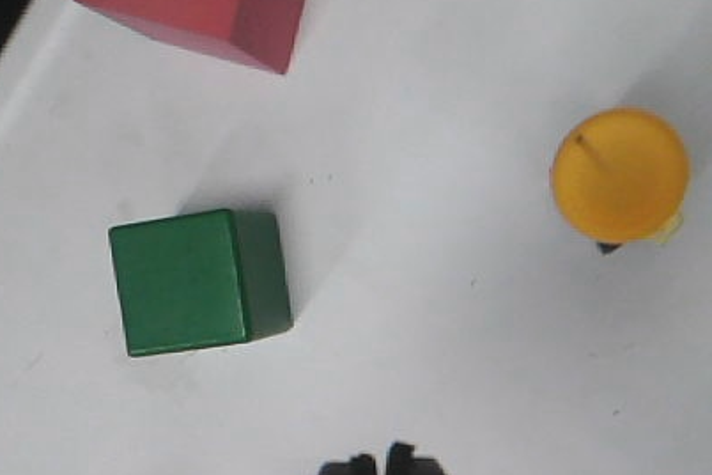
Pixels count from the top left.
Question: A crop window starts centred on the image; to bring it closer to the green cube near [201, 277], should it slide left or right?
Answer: Left

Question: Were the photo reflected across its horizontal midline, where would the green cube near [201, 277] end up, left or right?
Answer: Left

